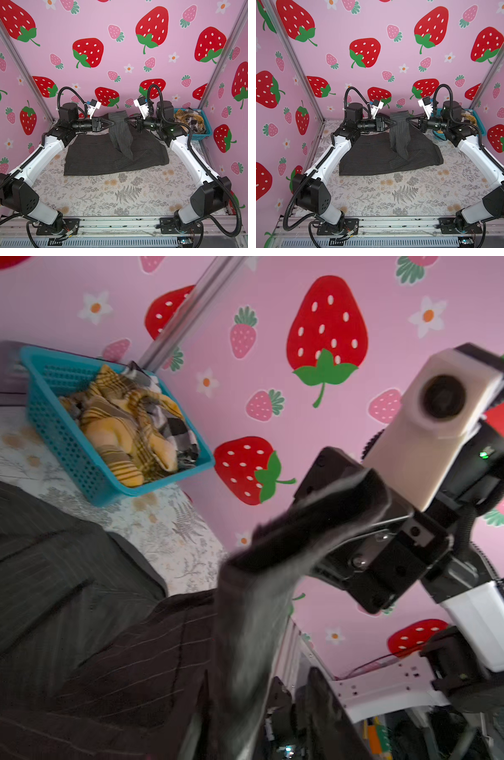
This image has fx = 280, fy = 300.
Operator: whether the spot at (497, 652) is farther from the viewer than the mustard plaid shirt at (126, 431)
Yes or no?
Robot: No.
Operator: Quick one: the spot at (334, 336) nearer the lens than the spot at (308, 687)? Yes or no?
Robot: No.
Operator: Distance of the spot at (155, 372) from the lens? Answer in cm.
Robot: The spot at (155, 372) sits about 73.8 cm away.
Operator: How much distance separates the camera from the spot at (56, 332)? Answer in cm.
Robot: Looks like 49.9 cm.
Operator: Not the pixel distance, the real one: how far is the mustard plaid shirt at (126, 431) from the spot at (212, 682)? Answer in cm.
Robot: Around 52.0 cm.
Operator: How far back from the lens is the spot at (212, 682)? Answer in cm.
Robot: 6.8 cm or so.
